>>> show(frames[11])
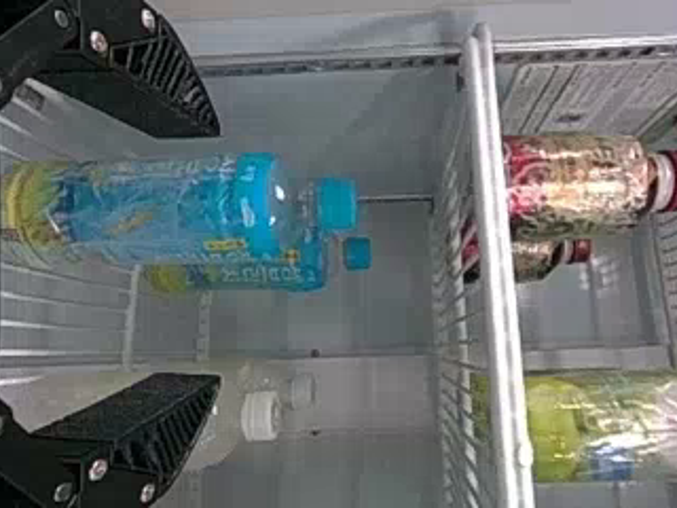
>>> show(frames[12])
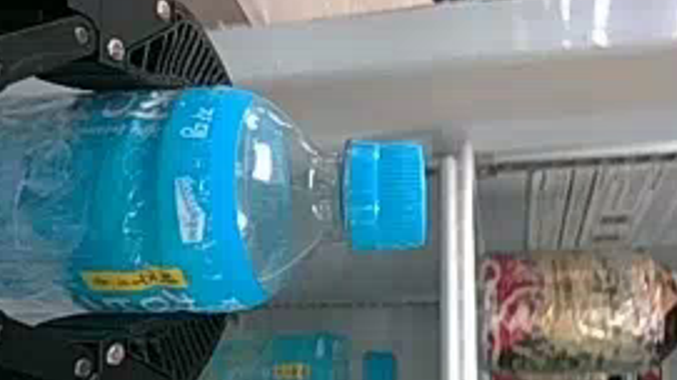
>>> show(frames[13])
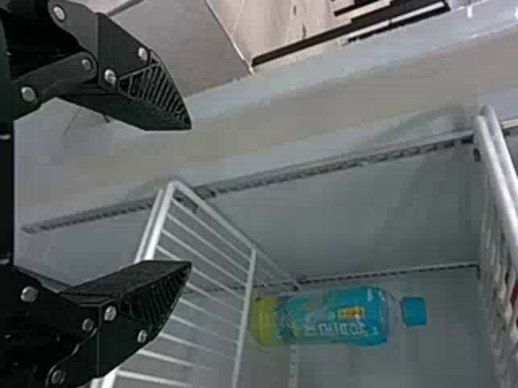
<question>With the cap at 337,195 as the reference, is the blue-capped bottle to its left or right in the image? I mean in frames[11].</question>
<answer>Left</answer>
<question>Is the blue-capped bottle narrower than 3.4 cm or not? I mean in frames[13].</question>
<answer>No</answer>
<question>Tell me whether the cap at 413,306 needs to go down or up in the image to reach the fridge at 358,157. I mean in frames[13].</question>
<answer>Up</answer>
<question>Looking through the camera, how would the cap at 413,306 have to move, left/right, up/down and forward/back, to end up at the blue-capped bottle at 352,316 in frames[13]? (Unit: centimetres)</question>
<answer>6.6 cm to the left, 1.1 cm down and 0.2 cm forward</answer>
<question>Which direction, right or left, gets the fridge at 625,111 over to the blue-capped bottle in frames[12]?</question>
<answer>Left</answer>
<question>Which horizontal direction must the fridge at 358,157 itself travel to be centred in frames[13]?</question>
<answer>Left</answer>
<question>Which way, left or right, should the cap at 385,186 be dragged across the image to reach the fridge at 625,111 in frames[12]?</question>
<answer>Right</answer>
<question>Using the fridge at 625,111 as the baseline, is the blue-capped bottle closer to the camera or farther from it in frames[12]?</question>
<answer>Closer</answer>
